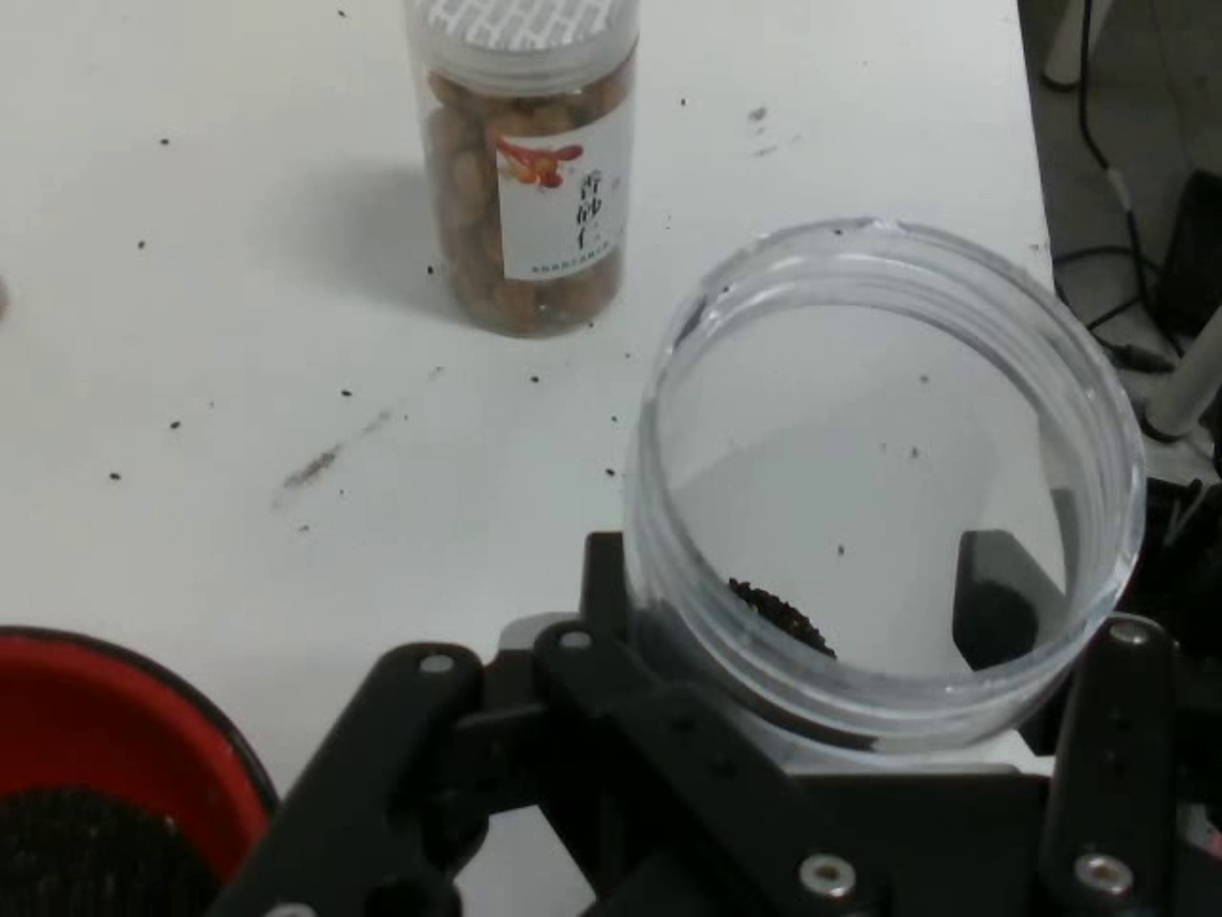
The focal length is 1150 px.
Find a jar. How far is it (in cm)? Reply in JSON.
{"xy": [524, 81], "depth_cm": 29.8}
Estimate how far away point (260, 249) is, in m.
0.407
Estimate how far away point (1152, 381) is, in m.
1.073
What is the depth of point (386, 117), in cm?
44.3
